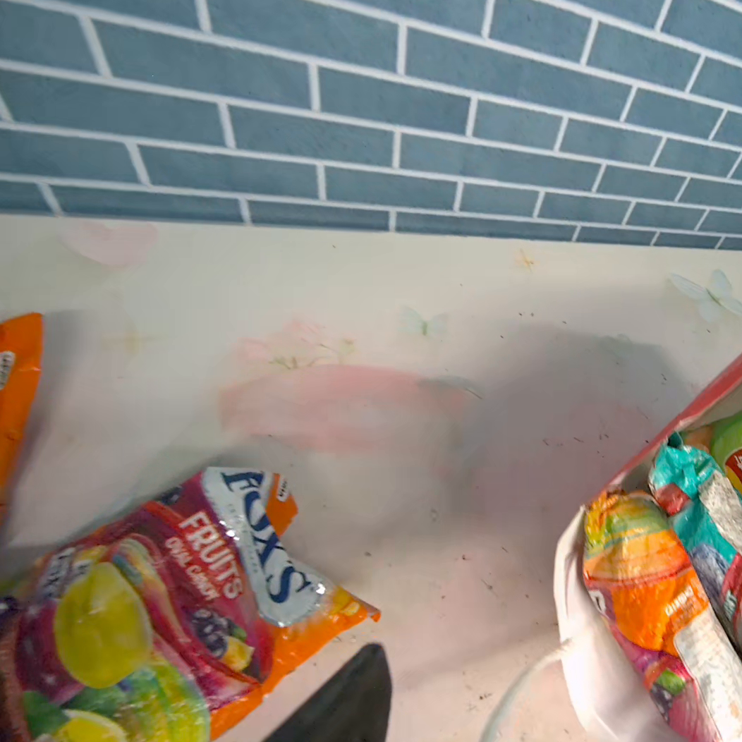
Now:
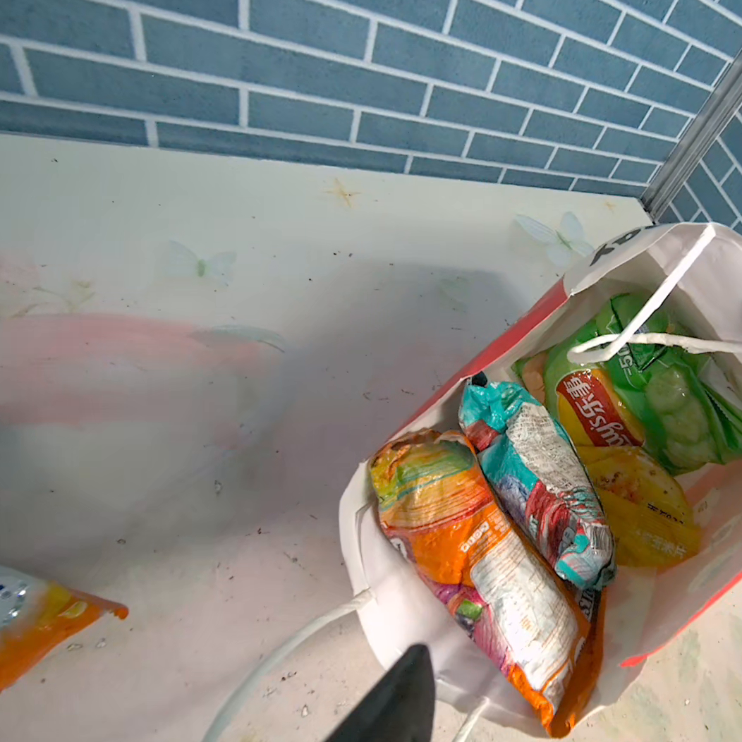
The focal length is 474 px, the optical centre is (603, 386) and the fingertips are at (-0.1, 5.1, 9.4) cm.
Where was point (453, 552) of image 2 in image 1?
[657, 614]
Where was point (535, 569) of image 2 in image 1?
[733, 651]
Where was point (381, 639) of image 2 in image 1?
[580, 695]
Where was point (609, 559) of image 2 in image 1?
out of view
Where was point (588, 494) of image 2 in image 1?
out of view
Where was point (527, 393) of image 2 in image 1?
[714, 462]
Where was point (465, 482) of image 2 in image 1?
[667, 541]
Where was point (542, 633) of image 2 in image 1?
out of view
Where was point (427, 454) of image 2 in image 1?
[633, 507]
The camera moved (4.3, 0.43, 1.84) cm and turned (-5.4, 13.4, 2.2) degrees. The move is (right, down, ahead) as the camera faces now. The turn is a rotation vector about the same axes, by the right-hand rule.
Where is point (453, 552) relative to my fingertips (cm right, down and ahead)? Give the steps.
Match in image 1: (657, 614)
Lens distortion: small
Corrected for the turn = (657, 614) rotated by (5.4, -13.4, -2.2) degrees = (553, 561)
Parallax in x = 553 - 453 = 100 px
Pixels from centre = 553 - 603 = -50 px
Depth = (focal length * move right - pixels from centre * move ahead) / parallax = (474 * 4.3 - (-50) * 1.84) / 100 = (2038.2 - (-92)) / 100 = 2130.2 / 100 = 21.3 cm
Right of the camera ≈ -6.7 cm
Down from the camera ≈ 6.9 cm
From the fingertips = (right, down, depth) - fingertips = (-6.7, 6.9, 21.3) - (-0.1, 5.1, 9.4) = (-6.6, 1.8, 11.9) cm
Between the fingers? no
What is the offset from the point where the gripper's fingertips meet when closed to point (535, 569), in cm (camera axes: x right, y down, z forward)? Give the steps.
Match in image 1: (733, 651)
Lens distortion: small
Corrected for the turn = (733, 651) rotated by (5.4, -13.4, -2.2) degrees = (624, 584)
Parallax in x = 624 - 535 = 89 px
Pixels from centre = 624 - 603 = 21 px
Depth = (focal length * move right - pixels from centre * move ahead) / parallax = (474 * 4.3 - 21 * 1.84) / 89 = (2038.2 - 38.64) / 89 = 1999.56 / 89 = 22.5 cm
Right of the camera ≈ -3.2 cm
Down from the camera ≈ 8.0 cm
From the fingertips = (right, down, depth) - fingertips = (-3.2, 8.0, 22.5) - (-0.1, 5.1, 9.4) = (-3.1, 2.9, 13.1) cm
Between the fingers? no
